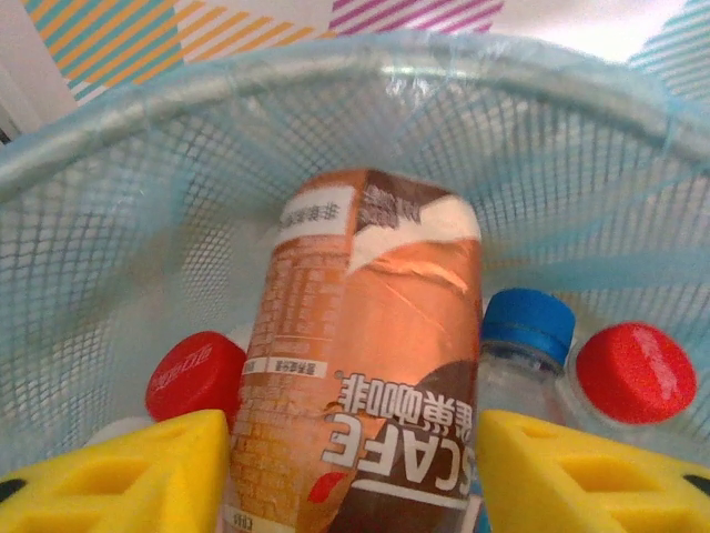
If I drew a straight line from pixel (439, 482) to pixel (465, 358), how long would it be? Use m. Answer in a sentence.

My estimate is 0.027 m.

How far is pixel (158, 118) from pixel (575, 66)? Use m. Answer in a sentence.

They're about 0.098 m apart.

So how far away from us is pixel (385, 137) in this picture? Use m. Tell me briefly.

About 0.120 m from the camera.

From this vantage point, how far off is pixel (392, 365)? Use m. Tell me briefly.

About 0.089 m from the camera.

